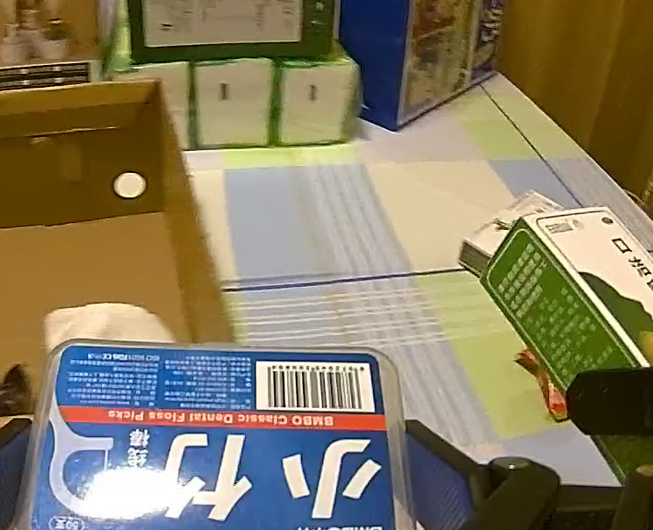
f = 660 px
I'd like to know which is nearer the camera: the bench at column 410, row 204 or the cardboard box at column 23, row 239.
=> the cardboard box
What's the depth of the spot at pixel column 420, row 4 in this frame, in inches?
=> 26.2 in
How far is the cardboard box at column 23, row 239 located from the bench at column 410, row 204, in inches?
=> 14.1 in
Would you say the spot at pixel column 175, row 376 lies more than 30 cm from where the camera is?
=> no
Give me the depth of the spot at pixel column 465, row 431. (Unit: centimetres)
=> 41.8 cm
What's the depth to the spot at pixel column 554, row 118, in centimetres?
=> 106.7 cm
